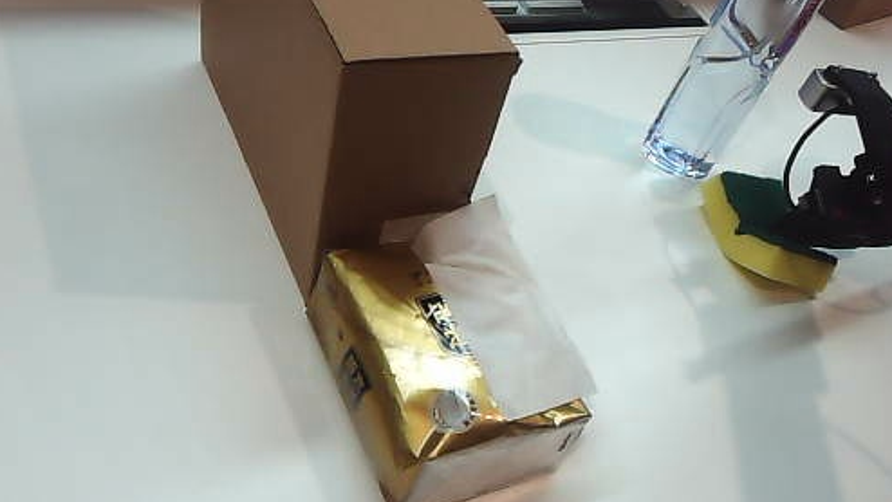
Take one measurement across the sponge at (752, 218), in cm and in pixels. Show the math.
Real size: about 11.0 cm
Edge pixels: (720, 173), (805, 292)
Apparent size = sqrt((805 - 720)^2 + (292 - 173)^2) = 146 px
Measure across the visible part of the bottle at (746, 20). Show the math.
Real size: about 5.8 cm
Edge pixels: (721, 4), (789, 48)
Apparent size = sqrt((789 - 721)^2 + (48 - 4)^2) = 81 px
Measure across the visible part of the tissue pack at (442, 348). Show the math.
Real size: about 13.9 cm
Edge pixels: (399, 245), (500, 487)
Apparent size = sqrt((500 - 399)^2 + (487 - 245)^2) = 262 px
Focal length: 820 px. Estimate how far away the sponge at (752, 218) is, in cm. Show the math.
Depth = focal length * real size / apparent size = 820 * 11.0 / 146 = 61.8 cm
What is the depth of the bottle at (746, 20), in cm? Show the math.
Depth = focal length * real size / apparent size = 820 * 5.8 / 81 = 58.7 cm
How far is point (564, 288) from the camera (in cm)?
55.0
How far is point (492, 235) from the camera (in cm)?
47.2
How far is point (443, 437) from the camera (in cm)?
37.9
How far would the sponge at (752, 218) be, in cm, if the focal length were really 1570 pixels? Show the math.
Depth = focal length * real size / apparent size = 1570 * 11.0 / 146 = 118.3 cm
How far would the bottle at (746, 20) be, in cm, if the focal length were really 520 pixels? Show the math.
Depth = focal length * real size / apparent size = 520 * 5.8 / 81 = 37.2 cm
